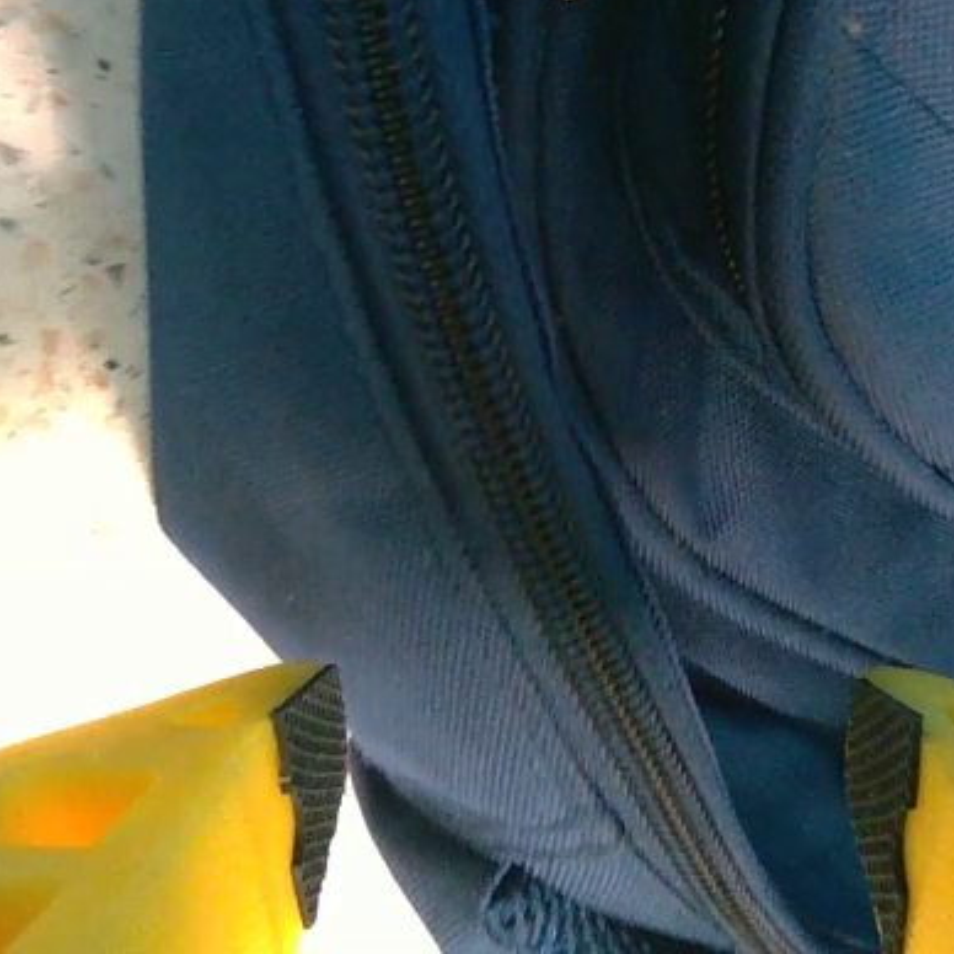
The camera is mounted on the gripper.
To line the gripper up with the zipper track at column 505, row 512, it should move 0.9 cm to the left and 1.4 cm up.
The range from the camera to the zipper track at column 505, row 512 is 9.9 cm.
